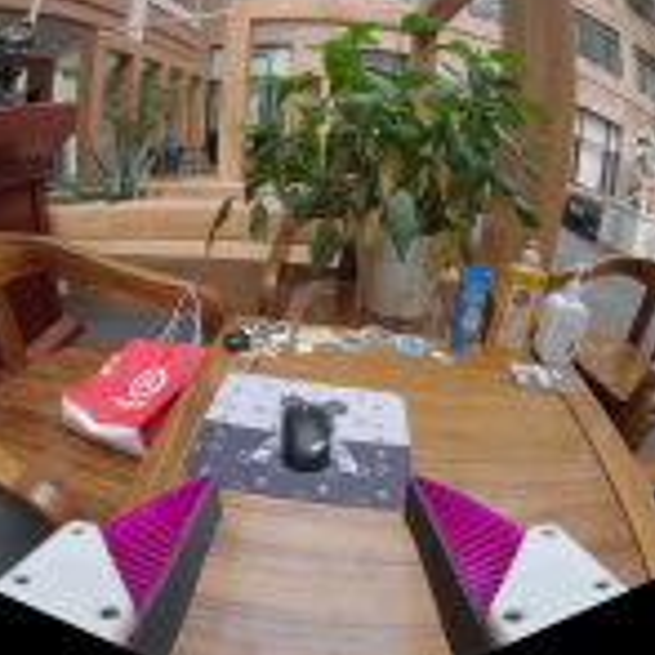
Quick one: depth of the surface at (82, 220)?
~2.14m
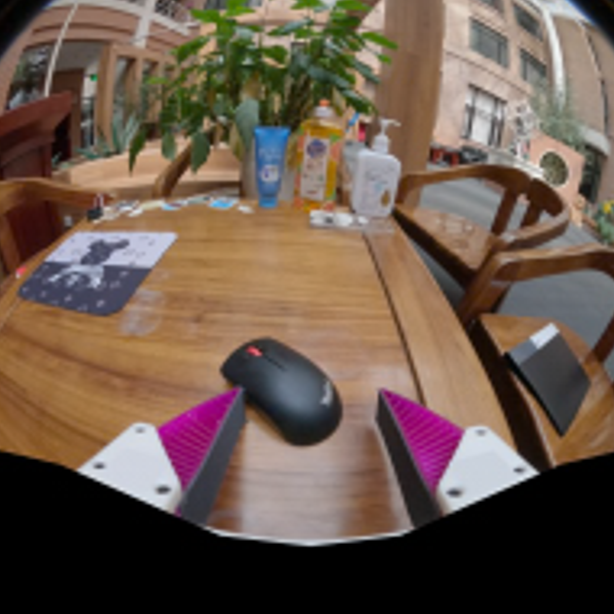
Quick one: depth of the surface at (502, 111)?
~4.65m
